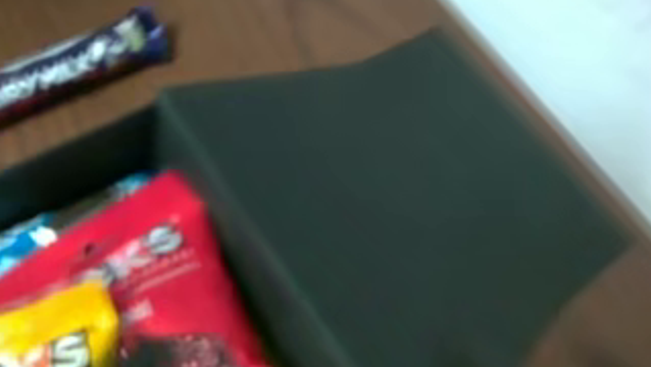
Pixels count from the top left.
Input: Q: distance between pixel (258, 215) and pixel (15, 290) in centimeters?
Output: 11.0
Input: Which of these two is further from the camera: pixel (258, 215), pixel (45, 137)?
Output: pixel (45, 137)
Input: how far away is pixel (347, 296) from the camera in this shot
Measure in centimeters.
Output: 30.4
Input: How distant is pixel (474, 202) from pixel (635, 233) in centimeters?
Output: 11.5
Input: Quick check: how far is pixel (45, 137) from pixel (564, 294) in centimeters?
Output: 32.4
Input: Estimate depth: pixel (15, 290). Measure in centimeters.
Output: 28.2
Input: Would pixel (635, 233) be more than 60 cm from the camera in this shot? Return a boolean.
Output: false
